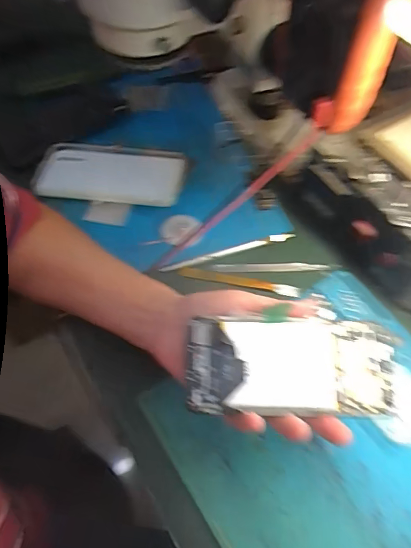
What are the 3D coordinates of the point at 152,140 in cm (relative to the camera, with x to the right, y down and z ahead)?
(-7.3, -18.3, 58.6)

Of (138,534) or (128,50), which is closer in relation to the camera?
(128,50)

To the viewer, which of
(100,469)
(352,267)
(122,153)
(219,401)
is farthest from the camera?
(100,469)

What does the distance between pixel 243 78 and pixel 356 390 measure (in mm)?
442

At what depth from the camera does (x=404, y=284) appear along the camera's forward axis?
0.413 meters

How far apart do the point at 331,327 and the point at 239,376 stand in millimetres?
83

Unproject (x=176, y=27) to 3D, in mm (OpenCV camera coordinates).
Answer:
(-25, -213, 371)

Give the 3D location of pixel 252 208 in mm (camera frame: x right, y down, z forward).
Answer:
(55, -75, 497)

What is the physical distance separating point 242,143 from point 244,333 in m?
0.304

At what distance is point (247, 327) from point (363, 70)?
0.209 metres

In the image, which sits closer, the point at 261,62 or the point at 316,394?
the point at 316,394

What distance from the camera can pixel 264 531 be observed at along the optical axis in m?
0.321

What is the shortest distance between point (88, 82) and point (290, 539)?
60.9 cm

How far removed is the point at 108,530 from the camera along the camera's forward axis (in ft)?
1.797

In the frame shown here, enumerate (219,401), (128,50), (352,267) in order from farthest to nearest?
(352,267), (128,50), (219,401)

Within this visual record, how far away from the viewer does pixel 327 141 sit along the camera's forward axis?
0.447 metres

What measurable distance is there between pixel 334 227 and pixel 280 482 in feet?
0.822

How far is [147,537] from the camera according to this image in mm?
550

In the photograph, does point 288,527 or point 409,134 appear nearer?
point 288,527

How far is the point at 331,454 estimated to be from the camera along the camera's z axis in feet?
1.155

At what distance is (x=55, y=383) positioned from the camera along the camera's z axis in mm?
1217

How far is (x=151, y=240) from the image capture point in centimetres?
47.0

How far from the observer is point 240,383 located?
1.029 feet
